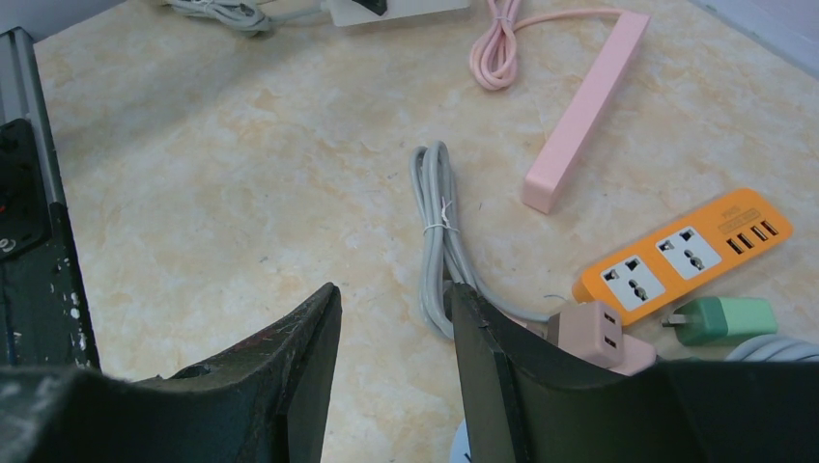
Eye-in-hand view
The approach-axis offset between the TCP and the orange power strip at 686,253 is 10.8 cm.
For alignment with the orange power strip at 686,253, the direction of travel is right.
